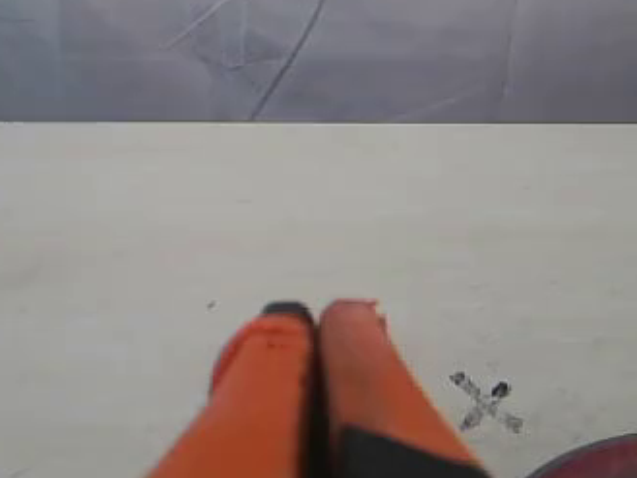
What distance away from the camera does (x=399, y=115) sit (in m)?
0.893

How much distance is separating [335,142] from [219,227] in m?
0.157

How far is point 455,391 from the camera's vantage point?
467 millimetres

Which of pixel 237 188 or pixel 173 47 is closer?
pixel 237 188

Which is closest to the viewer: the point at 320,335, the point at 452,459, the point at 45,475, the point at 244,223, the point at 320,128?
the point at 452,459

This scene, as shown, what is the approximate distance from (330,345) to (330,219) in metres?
0.497

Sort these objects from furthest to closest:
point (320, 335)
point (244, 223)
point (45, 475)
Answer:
point (244, 223) → point (45, 475) → point (320, 335)

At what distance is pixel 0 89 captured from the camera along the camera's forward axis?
822 millimetres

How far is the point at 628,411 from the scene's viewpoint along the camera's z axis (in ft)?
1.534

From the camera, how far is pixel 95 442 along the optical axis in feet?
1.362

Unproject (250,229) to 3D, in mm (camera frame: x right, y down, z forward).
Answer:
(-41, -6, 581)

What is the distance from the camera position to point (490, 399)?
0.465 m

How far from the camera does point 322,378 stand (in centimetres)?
10.0

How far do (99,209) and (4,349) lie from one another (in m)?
0.141

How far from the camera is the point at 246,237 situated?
1.876 ft

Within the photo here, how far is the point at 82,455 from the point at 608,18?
66.6 centimetres

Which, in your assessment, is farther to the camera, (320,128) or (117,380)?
(320,128)

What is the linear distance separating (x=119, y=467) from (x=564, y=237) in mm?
328

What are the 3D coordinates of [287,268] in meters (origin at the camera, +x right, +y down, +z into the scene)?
(-0.018, 0.016, 0.547)

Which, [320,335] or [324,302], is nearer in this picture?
[320,335]

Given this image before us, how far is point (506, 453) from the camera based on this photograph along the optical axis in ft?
1.419

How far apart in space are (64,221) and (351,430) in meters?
0.502

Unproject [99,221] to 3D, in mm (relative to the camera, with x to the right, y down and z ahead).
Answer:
(-130, -11, 570)
